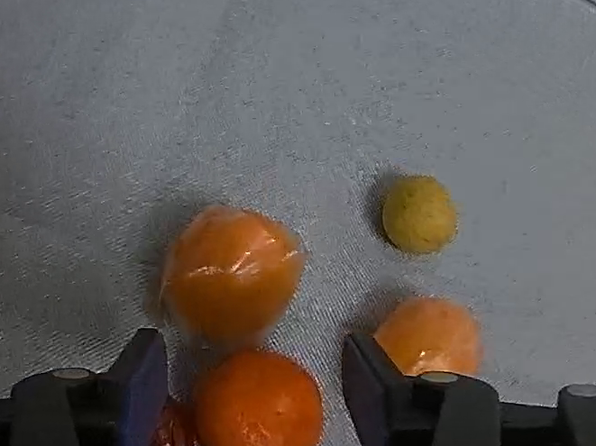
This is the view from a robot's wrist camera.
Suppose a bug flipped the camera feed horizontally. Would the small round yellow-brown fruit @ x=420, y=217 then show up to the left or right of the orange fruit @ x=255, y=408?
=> left
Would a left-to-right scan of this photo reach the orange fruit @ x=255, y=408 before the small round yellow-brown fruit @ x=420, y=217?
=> yes
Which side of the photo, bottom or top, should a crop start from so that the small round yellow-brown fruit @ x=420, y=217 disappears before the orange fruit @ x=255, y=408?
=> top
